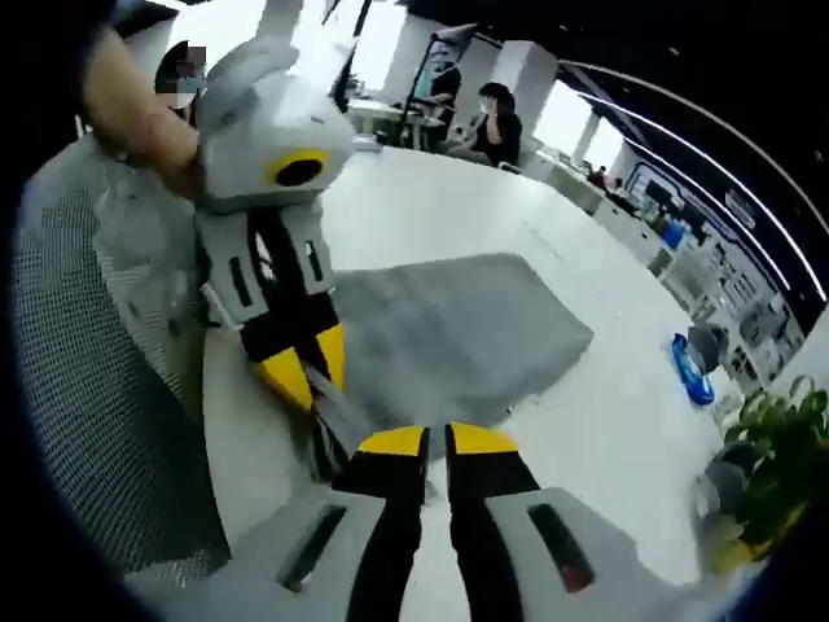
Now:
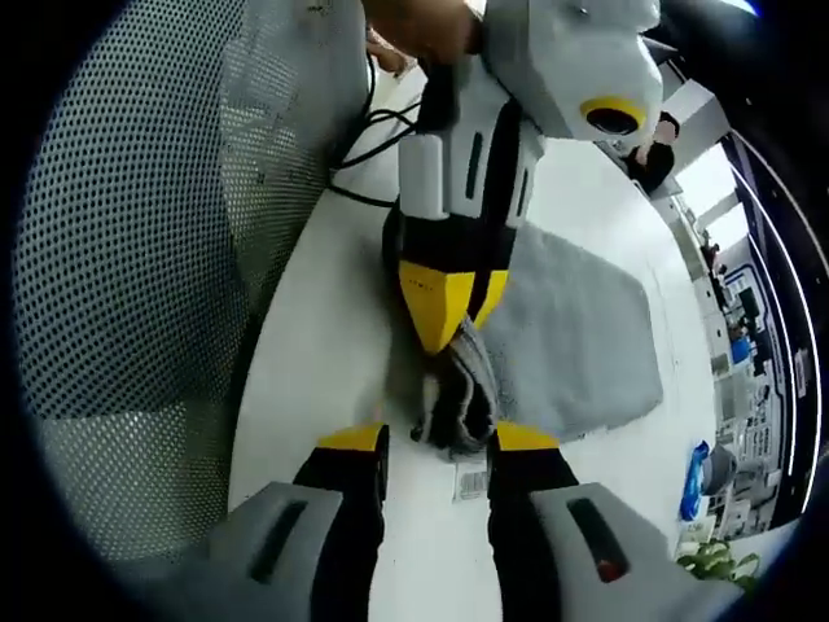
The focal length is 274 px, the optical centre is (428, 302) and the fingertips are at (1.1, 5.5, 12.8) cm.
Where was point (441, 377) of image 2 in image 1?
[313, 433]
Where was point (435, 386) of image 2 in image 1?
[312, 441]
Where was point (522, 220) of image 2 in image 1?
[340, 277]
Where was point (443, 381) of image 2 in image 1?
[315, 436]
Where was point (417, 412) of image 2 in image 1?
[309, 463]
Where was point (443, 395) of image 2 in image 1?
[317, 445]
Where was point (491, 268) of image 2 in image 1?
[315, 334]
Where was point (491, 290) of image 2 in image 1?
[327, 349]
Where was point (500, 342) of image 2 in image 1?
[369, 379]
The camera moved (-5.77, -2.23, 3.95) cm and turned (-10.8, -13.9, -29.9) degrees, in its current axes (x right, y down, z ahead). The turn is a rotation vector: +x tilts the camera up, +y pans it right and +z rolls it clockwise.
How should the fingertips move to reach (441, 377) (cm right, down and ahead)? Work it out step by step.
Match in image 1: (313, 433)
Lens distortion: too large to triangulate
Depth: about 14.1 cm
Right of the camera = (x - centre x) * depth / focal length = (441 - 428) * 14.1 / 274 = 0.7 cm
Down from the camera = (y - centre y) * depth / focal length = (377 - 302) * 14.1 / 274 = 3.9 cm
Offset = (right, down, depth) - fingertips = (0.7, 3.9, 14.1) - (1.1, 5.5, 12.8) = (-0.4, -1.6, 1.3) cm
Between the fingers? maybe
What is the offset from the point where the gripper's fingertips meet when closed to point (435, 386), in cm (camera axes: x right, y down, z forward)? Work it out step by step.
Match in image 1: (312, 441)
Lens distortion: too large to triangulate
Depth: about 14.0 cm
Right of the camera: about 0.4 cm
Down from the camera: about 4.5 cm
Offset = (right, down, depth) - fingertips = (0.4, 4.5, 14.0) - (1.1, 5.5, 12.8) = (-0.7, -1.0, 1.2) cm
Between the fingers? maybe
